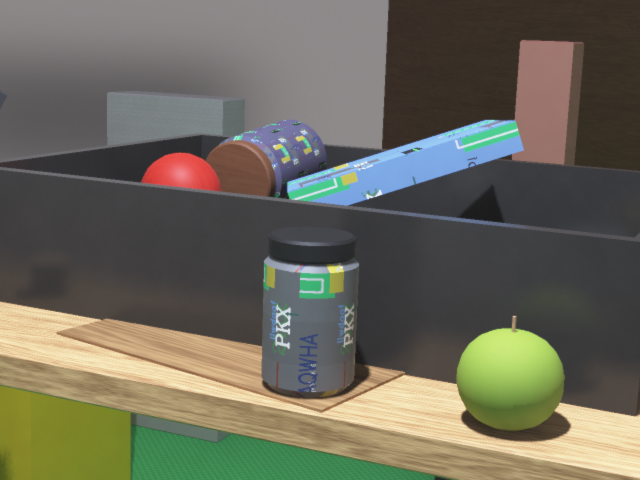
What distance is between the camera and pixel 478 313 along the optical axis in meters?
0.742

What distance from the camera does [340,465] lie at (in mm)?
2869

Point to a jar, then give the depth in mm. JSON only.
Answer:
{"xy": [309, 311], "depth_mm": 696}

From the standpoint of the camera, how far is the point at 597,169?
1070 millimetres

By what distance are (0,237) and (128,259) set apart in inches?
5.43

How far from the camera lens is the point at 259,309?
82.0 cm

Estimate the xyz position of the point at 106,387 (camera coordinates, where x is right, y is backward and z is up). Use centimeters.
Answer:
(-15.6, -75.8, -10.8)

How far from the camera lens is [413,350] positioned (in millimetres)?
769

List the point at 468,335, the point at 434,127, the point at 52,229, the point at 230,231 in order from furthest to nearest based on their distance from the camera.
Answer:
the point at 434,127
the point at 52,229
the point at 230,231
the point at 468,335

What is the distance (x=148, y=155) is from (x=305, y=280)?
528mm

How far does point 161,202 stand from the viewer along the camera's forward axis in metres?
0.844

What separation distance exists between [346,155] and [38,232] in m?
0.406

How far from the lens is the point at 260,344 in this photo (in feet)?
2.708

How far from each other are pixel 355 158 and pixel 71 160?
0.321 metres

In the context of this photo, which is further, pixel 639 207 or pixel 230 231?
pixel 639 207

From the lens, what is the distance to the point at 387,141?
21.144ft

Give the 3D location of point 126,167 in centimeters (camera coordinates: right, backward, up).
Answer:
(-21.1, -113.6, 7.9)

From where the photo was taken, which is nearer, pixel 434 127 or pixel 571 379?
pixel 571 379
